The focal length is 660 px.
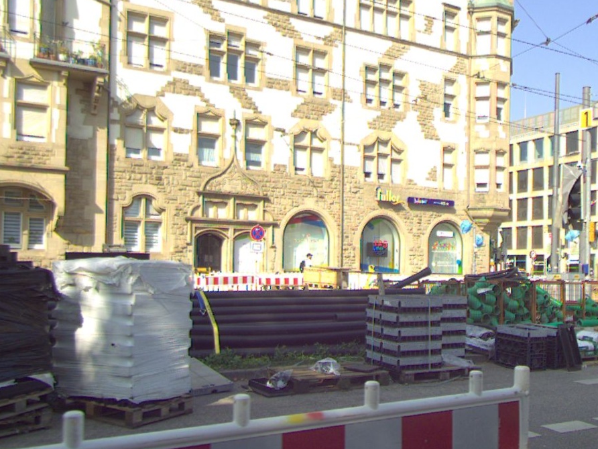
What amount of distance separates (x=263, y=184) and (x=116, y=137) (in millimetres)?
6658

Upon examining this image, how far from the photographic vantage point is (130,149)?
91.8ft

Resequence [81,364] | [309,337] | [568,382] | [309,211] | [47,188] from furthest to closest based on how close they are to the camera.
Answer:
1. [309,211]
2. [47,188]
3. [309,337]
4. [568,382]
5. [81,364]

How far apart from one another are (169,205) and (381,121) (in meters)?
11.8

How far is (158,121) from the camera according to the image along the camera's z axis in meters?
28.3

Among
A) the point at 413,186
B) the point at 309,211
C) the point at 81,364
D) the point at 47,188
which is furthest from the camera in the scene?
the point at 413,186

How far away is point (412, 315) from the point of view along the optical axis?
305 inches

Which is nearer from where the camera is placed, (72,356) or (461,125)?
(72,356)

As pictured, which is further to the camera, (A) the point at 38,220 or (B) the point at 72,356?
(A) the point at 38,220

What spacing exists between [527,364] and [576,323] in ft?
12.1

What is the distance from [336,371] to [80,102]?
22.1 metres

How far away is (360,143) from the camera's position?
33237mm

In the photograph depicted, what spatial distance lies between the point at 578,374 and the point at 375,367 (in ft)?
8.63

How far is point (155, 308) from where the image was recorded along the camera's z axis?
5893mm

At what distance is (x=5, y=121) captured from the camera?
24413 mm

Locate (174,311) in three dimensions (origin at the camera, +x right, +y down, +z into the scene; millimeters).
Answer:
(-1127, 764, 6078)

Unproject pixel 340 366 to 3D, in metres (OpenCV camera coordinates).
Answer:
(0.48, 1.55, 7.47)

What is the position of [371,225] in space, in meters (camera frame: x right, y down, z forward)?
(3.73, 0.04, 33.88)

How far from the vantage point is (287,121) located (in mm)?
31068

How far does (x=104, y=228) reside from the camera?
27082 mm

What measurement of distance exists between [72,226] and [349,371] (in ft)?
68.4

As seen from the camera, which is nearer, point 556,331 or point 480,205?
point 556,331

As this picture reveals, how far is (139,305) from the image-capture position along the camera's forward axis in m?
5.77
